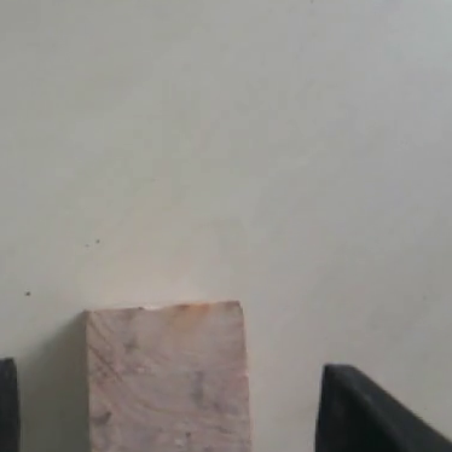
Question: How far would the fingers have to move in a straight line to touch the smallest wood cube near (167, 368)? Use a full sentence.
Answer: Distance from the claw tips to the smallest wood cube near (167, 368) is estimated at 23 mm.

